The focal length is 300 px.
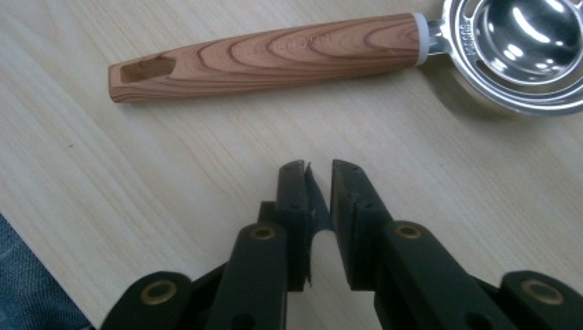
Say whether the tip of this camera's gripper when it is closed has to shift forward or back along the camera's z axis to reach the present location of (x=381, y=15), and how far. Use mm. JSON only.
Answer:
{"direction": "forward", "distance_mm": 24}

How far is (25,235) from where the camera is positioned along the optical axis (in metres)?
0.128

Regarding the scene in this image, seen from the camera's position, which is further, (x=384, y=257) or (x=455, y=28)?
(x=455, y=28)

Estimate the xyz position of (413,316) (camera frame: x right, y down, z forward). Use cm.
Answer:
(2.3, 2.8, 5.5)

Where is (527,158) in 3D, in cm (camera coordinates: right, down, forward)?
(10.6, -0.3, 13.3)

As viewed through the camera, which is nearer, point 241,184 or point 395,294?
point 395,294

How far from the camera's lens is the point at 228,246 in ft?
0.424

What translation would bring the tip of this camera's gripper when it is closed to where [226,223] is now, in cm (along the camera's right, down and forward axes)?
(-3.7, 1.9, 1.7)

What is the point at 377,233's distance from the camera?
7.4 cm

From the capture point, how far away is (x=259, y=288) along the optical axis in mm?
54

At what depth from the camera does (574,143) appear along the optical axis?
0.438 ft

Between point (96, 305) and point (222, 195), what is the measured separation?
71mm

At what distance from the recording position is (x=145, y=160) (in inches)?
5.14

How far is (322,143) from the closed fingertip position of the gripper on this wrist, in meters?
0.026

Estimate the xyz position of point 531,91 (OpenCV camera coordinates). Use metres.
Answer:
(0.099, -0.030, 0.122)

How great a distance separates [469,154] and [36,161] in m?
0.191

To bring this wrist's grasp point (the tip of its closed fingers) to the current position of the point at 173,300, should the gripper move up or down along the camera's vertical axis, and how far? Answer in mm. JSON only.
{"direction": "down", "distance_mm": 18}

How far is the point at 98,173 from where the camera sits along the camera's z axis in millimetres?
130

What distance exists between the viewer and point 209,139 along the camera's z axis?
132 millimetres

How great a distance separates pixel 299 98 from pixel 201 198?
62mm

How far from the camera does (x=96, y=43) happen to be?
133 millimetres

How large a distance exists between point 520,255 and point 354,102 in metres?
0.100

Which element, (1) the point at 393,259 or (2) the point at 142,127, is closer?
(1) the point at 393,259

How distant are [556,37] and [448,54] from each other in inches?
1.64

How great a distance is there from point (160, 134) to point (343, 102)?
82mm
